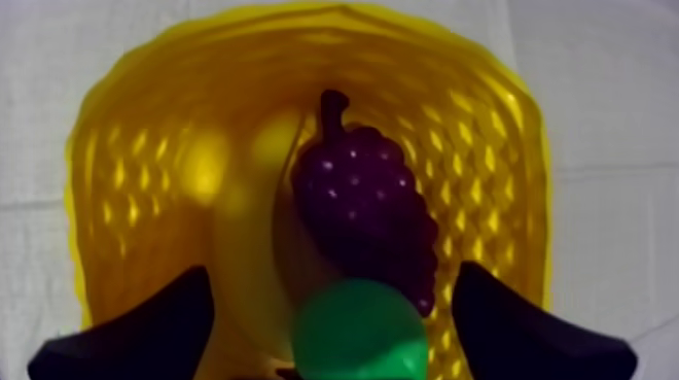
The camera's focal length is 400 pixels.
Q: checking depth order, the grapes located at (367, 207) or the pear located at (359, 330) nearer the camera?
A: I'd say the pear.
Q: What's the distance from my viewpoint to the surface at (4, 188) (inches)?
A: Estimated at 7.6 in.
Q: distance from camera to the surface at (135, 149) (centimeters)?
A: Close to 14.2 cm.
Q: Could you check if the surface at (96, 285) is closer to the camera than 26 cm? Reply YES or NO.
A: YES.
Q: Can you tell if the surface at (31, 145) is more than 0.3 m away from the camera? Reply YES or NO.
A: NO.
